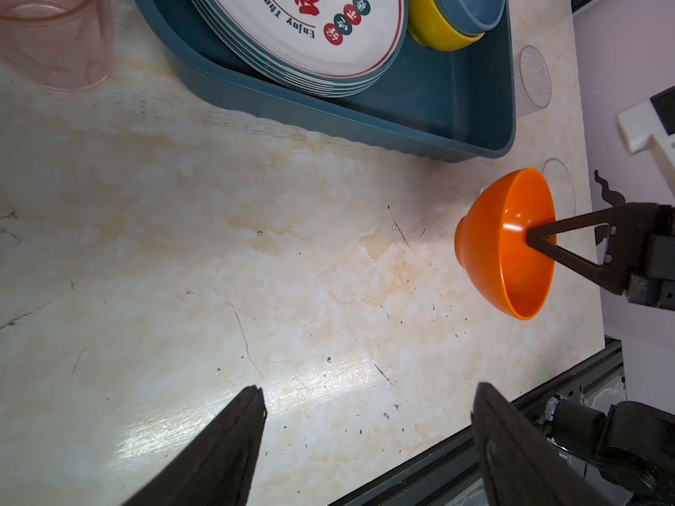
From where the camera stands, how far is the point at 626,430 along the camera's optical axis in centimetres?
31.9

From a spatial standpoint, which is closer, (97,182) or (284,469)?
(97,182)

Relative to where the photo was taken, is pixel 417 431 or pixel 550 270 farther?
pixel 417 431

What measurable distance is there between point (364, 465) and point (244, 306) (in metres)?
0.188

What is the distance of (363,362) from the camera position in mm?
286

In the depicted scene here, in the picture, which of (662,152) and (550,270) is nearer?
(662,152)

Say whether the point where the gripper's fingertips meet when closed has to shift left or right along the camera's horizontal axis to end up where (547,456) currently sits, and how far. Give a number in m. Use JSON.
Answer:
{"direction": "right", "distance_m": 0.039}

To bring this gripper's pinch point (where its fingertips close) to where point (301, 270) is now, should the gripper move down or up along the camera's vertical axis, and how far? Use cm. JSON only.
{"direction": "up", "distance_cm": 3.3}

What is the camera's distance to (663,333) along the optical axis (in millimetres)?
510

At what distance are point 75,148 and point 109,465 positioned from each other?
0.192 metres

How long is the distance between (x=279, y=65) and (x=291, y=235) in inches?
4.92

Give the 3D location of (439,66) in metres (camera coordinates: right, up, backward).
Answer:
(0.133, 0.227, -0.347)

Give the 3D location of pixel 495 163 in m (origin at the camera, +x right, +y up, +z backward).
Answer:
(0.238, 0.125, -0.398)

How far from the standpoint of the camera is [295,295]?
258 millimetres

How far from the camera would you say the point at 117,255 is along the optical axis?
206mm

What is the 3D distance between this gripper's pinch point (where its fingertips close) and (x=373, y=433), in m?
0.229

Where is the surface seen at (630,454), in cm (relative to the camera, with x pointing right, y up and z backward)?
(34.4, -22.1, -30.7)

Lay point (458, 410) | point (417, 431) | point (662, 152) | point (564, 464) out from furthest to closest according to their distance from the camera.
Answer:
point (458, 410)
point (417, 431)
point (662, 152)
point (564, 464)

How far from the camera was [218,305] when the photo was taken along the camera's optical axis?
232 mm

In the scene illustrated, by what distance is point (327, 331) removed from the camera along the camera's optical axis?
27.0cm

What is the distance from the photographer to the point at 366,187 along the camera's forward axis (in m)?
0.295

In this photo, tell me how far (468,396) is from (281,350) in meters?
0.254

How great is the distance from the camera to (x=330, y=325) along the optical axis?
271mm

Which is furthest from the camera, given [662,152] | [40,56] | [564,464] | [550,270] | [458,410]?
[458,410]

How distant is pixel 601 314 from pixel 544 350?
0.761ft

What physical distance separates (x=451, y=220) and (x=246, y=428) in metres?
0.326

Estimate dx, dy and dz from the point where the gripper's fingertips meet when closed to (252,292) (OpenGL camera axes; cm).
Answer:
(-7.7, 1.7, -14.7)
